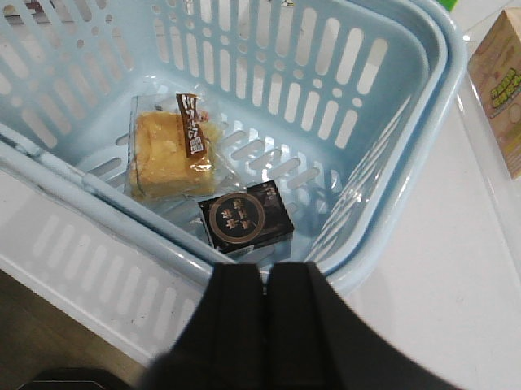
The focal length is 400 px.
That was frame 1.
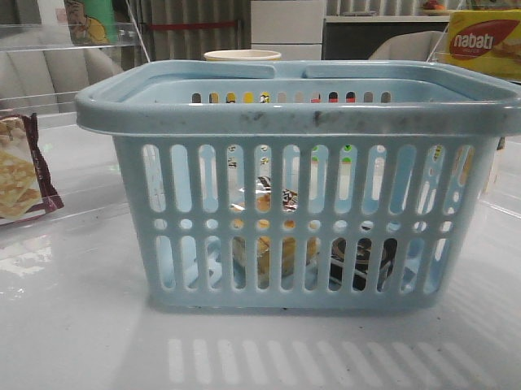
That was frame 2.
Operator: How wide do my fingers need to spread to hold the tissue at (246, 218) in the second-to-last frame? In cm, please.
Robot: Side to side, the width of the tissue at (246, 218) in the second-to-last frame is about 7.3 centimeters.
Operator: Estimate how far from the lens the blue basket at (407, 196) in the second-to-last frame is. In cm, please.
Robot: The estimated depth of the blue basket at (407, 196) in the second-to-last frame from the camera is 19.9 centimeters.
